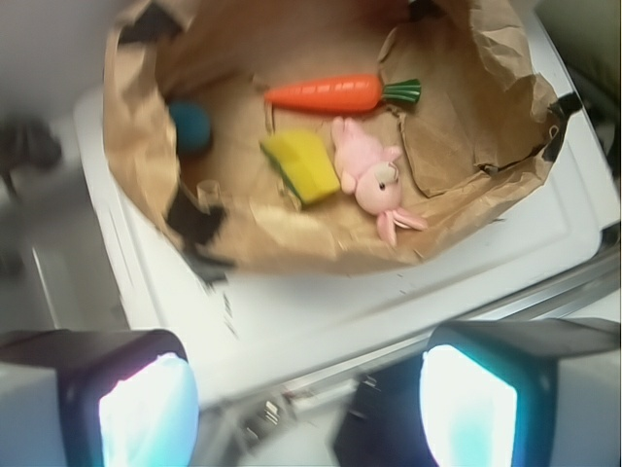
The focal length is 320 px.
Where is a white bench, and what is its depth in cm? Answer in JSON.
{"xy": [321, 306], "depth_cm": 26.1}
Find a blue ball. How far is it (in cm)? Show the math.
Location: (190, 125)
Opposite edges: (186, 101), (198, 151)
Span in the image = √((198 − 186)² + (151 − 101)²) = 51 px
Physical span ≈ 3.8 cm
Depth = focal length × physical span / span in the image = 320 × 3.8 / 51 = 23.8 cm
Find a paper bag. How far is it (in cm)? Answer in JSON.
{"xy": [132, 126], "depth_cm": 17.3}
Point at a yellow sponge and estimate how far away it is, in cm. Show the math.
Location: (300, 167)
Opposite edges: (282, 131), (327, 196)
Span in the image = √((327 − 282)² + (196 − 131)²) = 79 px
Physical span ≈ 5.8 cm
Depth = focal length × physical span / span in the image = 320 × 5.8 / 79 = 23.5 cm
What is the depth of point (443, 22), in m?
0.245
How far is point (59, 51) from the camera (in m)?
0.235
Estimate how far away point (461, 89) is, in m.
0.259
